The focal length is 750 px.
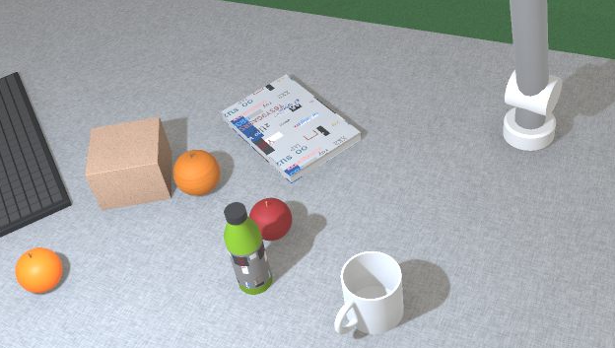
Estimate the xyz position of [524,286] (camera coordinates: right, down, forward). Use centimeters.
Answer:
(30.1, 15.6, 106.2)

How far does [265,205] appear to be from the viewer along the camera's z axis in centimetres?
114.2

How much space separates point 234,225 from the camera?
3.309ft

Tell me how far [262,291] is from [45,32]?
2.977 ft

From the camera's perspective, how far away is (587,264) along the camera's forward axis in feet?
3.525

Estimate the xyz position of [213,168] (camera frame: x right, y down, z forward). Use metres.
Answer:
(-0.153, -0.010, 1.224)

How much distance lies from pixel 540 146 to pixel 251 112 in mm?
495

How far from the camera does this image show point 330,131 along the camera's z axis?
129.7 cm

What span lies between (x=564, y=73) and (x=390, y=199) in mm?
416

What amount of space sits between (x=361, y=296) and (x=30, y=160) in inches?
26.48

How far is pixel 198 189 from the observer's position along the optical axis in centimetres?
122.0

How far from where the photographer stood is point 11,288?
117.1 centimetres

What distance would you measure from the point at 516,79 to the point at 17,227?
0.844 meters

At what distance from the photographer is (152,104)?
1.439 metres

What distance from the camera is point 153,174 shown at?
1216 mm

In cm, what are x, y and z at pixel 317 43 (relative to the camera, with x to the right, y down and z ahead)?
(2.0, -25.9, 150.4)

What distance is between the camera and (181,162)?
4.001 ft
